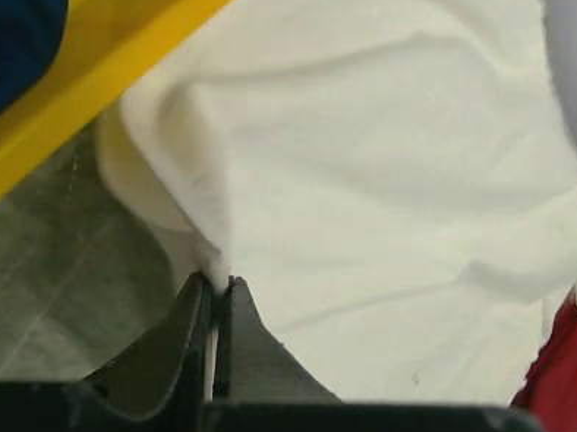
Question: What's the depth to pixel 109,12, in m?
Answer: 0.197

Question: Distance from camera to pixel 245,382: does it exceed 0.2 metres?
Answer: No.

Question: depth of pixel 239,46
I need it in m.
Answer: 0.287

